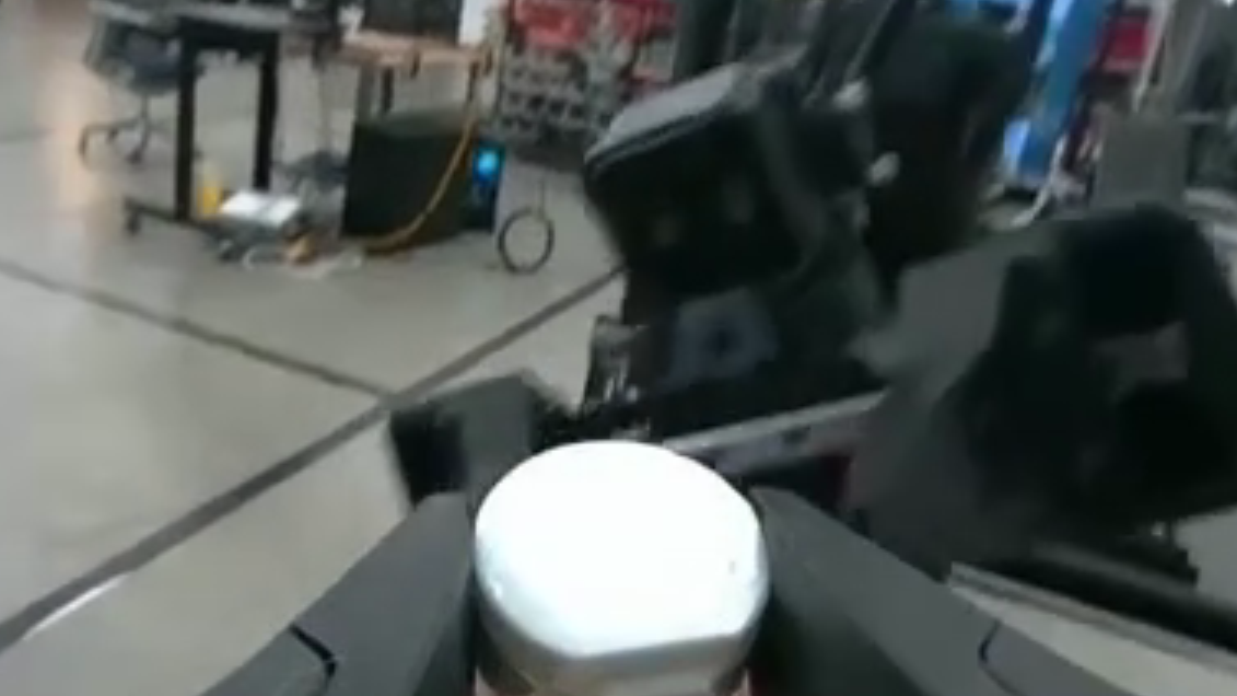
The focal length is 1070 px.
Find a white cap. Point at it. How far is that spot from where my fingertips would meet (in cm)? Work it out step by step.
Where the fingertips would meet: pixel (612, 534), depth ~ 11.0 cm
White cap: pixel (618, 533), depth ~ 9.5 cm
Forward = object depth - fingertip depth = 9.5 - 11.0 = -1.5 cm
Right of the fingertips ~ -0.1 cm
Down from the fingertips ~ -0.3 cm
Total distance = sqrt(forward**2 + right**2 + down**2) = sqrt((-1.5)**2 + (-0.1)**2 + (-0.3)**2) = 1.5 cm
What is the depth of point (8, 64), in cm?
641.8
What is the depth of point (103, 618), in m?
2.181
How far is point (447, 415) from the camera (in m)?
0.258
